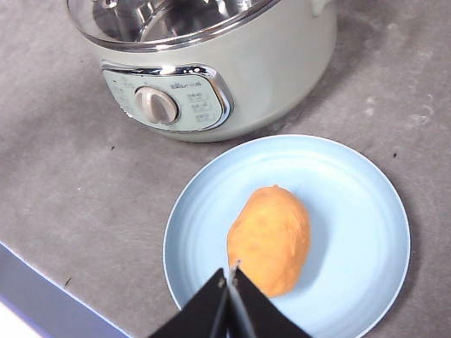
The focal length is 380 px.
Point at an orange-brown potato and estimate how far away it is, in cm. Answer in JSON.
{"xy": [270, 238], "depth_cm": 28.7}
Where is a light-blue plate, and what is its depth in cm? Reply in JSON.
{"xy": [360, 214], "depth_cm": 32.9}
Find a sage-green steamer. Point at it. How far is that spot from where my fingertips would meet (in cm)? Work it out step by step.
Where the fingertips would meet: pixel (228, 278), depth: about 13.4 cm
Sage-green steamer: pixel (273, 78), depth: about 33.8 cm
Forward = object depth - fingertip depth = 33.8 - 13.4 = 20.4 cm
Right of the fingertips: about 3.9 cm
Down from the fingertips: about -13.6 cm
Total distance = sqrt(forward^2 + right^2 + down^2) = sqrt(20.4^2 + 3.9^2 + (-13.6)^2) = 24.8 cm
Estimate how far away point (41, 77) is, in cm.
56.1
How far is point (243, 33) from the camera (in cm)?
29.6
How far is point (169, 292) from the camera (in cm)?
34.9
